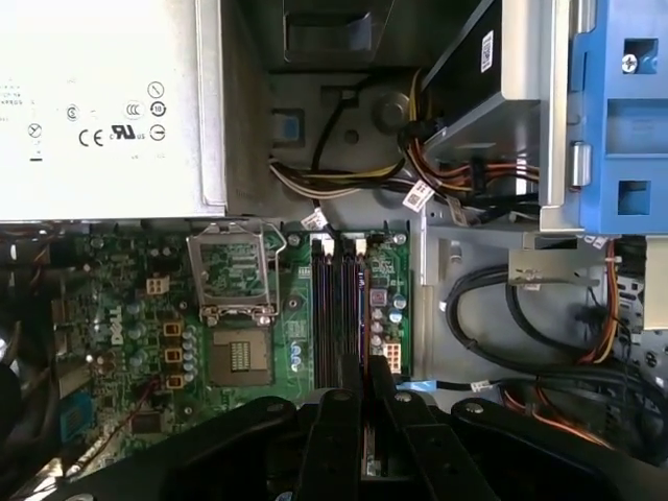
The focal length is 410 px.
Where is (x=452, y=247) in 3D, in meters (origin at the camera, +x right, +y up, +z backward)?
(0.078, 0.005, -0.274)

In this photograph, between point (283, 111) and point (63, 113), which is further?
point (283, 111)

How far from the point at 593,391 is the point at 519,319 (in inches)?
2.74

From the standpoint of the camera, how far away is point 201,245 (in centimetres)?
27.5

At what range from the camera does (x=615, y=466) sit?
0.081 m

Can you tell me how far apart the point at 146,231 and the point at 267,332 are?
0.353 feet

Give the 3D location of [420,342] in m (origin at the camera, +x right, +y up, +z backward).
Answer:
(0.062, -0.064, -0.302)

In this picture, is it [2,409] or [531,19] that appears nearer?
[531,19]

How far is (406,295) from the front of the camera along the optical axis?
286mm

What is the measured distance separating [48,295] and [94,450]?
13.1 cm

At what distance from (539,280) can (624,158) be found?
12.9 cm

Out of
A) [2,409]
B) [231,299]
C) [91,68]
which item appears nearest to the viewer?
[91,68]

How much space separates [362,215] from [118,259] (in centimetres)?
16.9

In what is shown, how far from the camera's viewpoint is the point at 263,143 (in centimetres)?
23.4

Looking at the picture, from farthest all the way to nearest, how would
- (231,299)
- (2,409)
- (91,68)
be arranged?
(231,299) > (2,409) > (91,68)

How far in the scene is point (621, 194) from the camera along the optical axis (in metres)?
0.132

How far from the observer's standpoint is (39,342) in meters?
0.219

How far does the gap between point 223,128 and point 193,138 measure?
1.0 cm

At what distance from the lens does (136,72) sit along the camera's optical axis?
0.132 metres

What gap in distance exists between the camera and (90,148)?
0.133 metres

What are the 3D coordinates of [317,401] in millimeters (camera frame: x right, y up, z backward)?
(-5, -43, -120)

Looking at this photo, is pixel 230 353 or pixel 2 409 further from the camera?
pixel 230 353

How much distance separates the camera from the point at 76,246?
0.898ft
